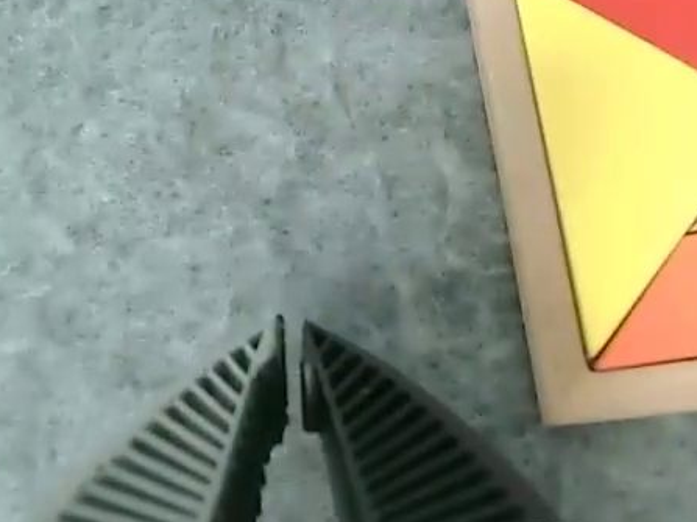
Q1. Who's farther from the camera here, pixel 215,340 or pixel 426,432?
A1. pixel 215,340

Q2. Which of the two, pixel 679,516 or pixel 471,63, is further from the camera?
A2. pixel 471,63

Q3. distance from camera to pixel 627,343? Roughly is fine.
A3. 14 centimetres

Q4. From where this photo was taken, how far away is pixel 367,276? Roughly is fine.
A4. 15 centimetres

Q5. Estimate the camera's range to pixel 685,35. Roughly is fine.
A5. 16 centimetres

